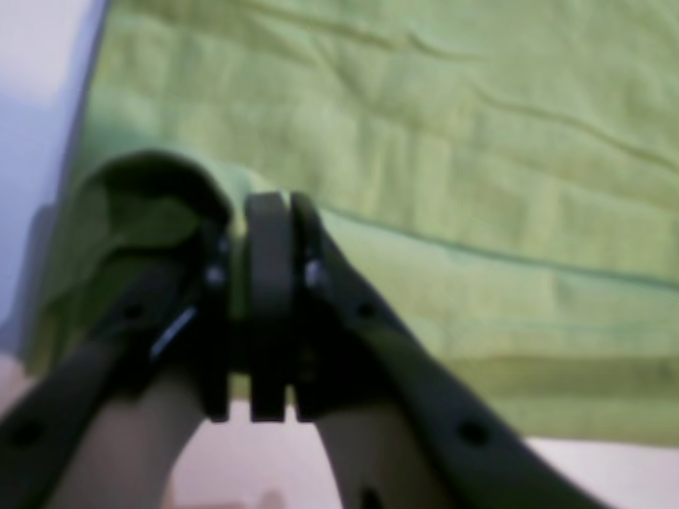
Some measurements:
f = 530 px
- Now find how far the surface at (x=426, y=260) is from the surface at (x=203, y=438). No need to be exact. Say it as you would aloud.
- Nine centimetres.
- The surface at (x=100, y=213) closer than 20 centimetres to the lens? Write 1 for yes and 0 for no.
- 1
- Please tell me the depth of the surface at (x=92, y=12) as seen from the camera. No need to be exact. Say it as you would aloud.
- Fourteen centimetres.
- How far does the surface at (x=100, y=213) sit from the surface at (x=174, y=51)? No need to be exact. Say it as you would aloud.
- Six centimetres.
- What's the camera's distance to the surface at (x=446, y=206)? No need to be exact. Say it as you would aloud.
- Nineteen centimetres.
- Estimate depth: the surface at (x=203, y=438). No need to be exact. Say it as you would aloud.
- Sixteen centimetres.
